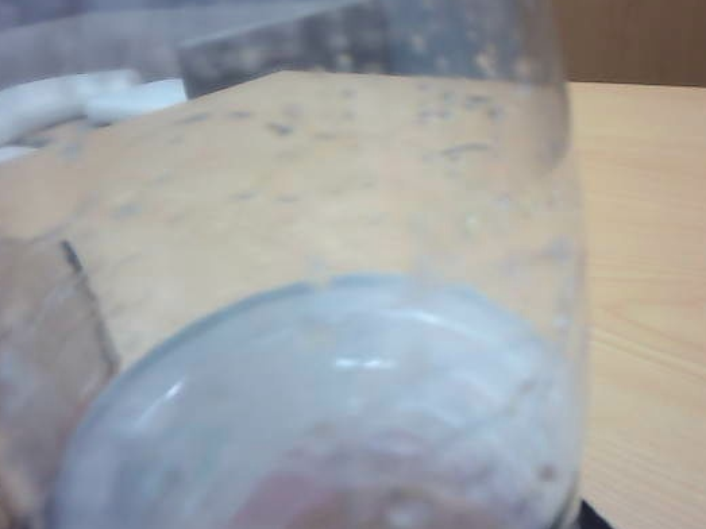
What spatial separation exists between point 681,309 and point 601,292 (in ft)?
0.13

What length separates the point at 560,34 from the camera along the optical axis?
1.39 metres

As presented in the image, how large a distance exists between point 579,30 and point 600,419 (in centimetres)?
131.4

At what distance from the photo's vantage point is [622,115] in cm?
60.4

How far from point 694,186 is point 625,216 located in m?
0.07

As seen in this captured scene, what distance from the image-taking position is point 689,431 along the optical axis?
23.3cm

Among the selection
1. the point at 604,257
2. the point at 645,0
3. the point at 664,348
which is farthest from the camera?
the point at 645,0

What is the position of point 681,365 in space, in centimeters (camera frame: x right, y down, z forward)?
(14.7, 4.5, 26.8)

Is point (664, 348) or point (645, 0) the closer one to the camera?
point (664, 348)

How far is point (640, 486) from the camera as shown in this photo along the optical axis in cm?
21.4

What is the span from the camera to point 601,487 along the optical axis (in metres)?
0.22

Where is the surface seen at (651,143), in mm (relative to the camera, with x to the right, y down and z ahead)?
(259, -105, 523)

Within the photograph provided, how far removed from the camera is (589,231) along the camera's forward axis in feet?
1.29

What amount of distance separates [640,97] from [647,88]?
1.61 inches

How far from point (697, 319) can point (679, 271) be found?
0.156 feet

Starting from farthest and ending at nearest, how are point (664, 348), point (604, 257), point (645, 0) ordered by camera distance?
point (645, 0), point (604, 257), point (664, 348)

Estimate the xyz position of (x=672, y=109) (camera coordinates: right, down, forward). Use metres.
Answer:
(0.317, -0.153, 0.598)

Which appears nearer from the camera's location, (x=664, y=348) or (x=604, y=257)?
(x=664, y=348)

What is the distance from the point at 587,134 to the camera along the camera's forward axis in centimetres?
56.6

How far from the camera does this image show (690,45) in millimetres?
1199

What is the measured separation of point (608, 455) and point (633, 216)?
0.737ft

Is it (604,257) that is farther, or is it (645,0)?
(645,0)

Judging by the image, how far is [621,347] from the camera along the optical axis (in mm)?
284
